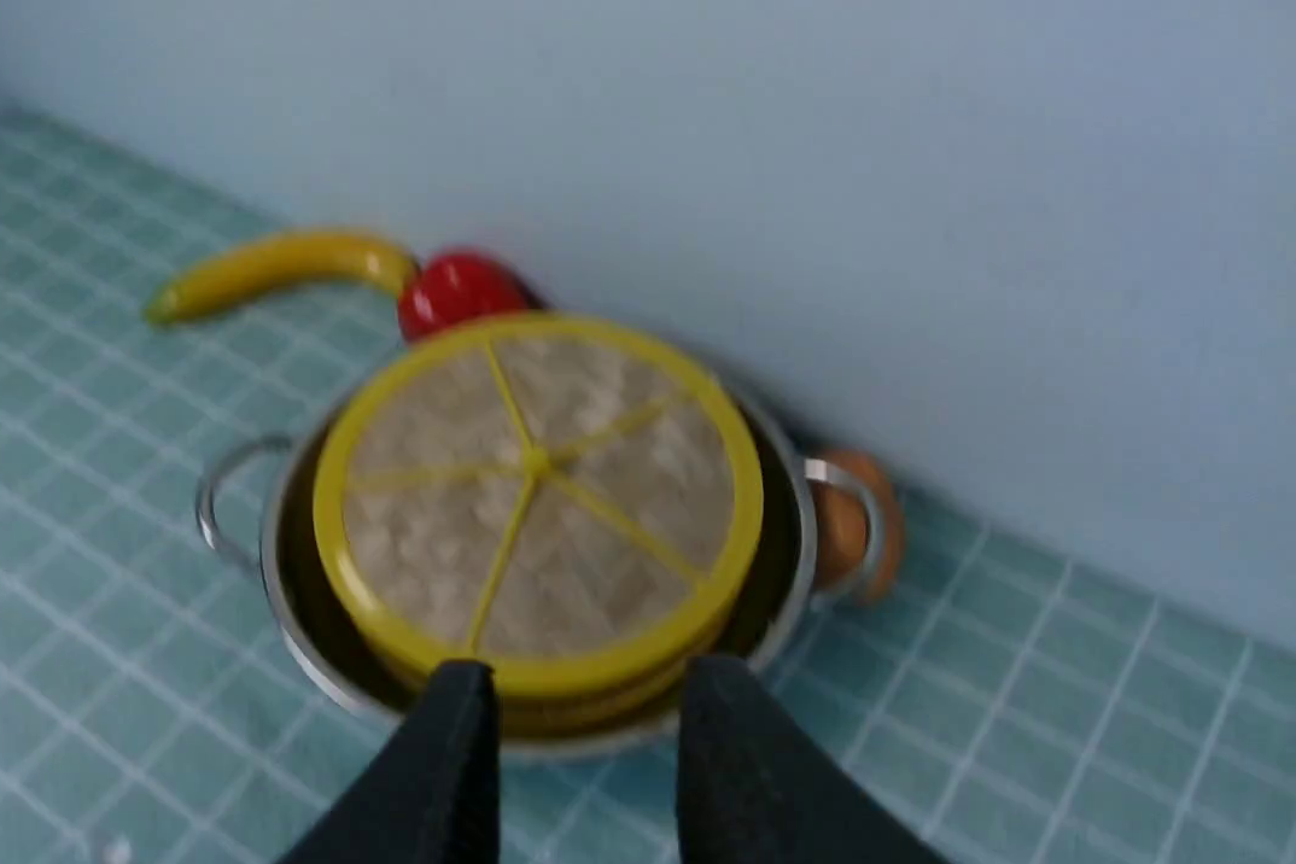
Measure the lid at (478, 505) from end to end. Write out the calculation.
True size ≈ 20.7 cm
Endpoints: (314, 505), (762, 505)
Apparent size = 762 - 314 = 448 px
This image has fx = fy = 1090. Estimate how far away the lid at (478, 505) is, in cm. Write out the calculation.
Distance = focal length * true size / apparent size = 1090 * 20.7 / 448 = 50.4 cm
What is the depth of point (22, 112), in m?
0.83
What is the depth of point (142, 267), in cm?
72.3
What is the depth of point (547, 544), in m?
0.49
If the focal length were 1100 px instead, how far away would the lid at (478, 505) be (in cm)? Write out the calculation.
Distance = focal length * true size / apparent size = 1100 * 20.7 / 448 = 50.8 cm
